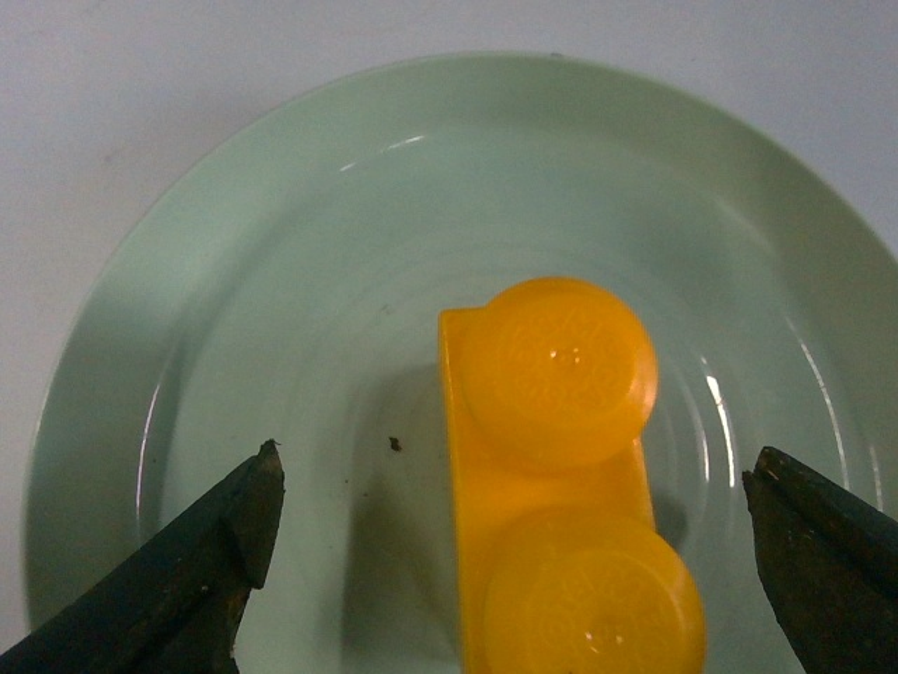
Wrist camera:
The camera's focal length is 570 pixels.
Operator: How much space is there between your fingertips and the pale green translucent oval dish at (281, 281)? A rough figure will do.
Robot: 0.07 m
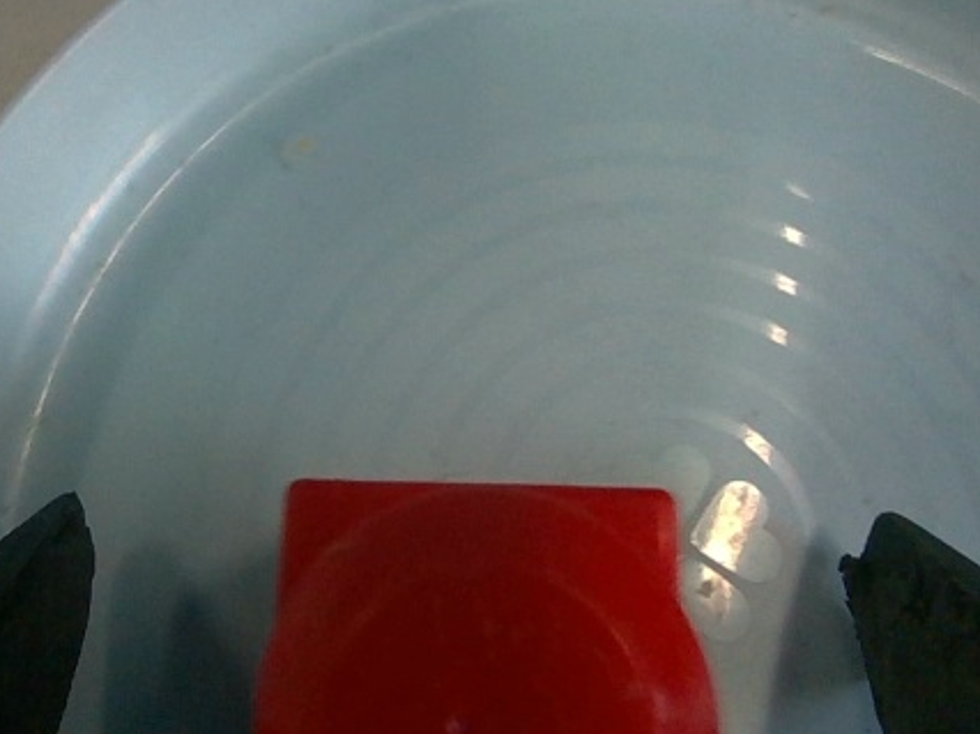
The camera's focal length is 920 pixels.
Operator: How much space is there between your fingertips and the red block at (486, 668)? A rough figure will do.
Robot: 0.04 m
